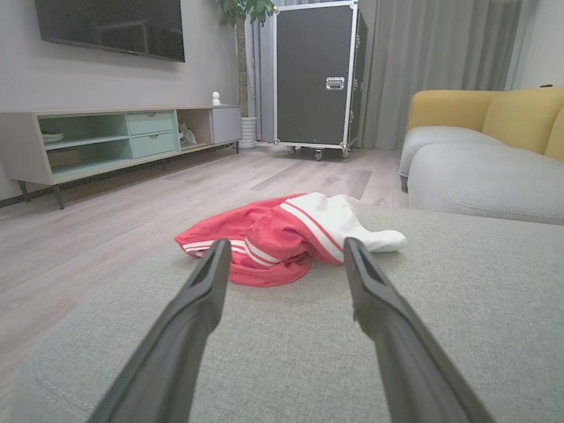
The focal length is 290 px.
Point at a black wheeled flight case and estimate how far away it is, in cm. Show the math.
Location: (315, 77)
Opposite edges: (273, 80), (356, 79)
Size in the image = √((356 − 273)² + (80 − 79)²) = 83 px
Physical size ≈ 74.6 cm
Depth = focal length × physical size / size in the image = 290 × 74.6 / 83 = 260.7 cm
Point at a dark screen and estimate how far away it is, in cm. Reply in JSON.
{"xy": [109, 23], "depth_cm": 184.9}
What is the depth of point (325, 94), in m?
2.570
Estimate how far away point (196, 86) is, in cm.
284.6
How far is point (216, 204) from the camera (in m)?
1.653
